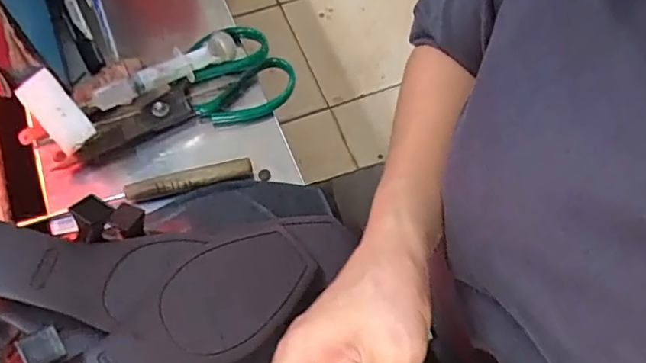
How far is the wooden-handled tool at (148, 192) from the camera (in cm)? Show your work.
Opposite edges: (19, 221), (252, 168)
Physical size parallel to the image plane ≈ 19.0 cm
Size in the image = √((252 − 19)² + (221 − 168)²) = 239 px
Focal length ≈ 550 px
Distance from the camera = focal length × physical size / size in the image = 550 × 19.0 / 239 = 43.7 cm
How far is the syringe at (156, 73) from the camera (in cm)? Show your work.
Opposite edges: (93, 108), (234, 40)
Physical size parallel to the image plane ≈ 13.3 cm
Size in the image = √((234 − 93)² + (108 − 40)²) = 157 px
Distance from the camera = focal length × physical size / size in the image = 550 × 13.3 / 157 = 46.6 cm
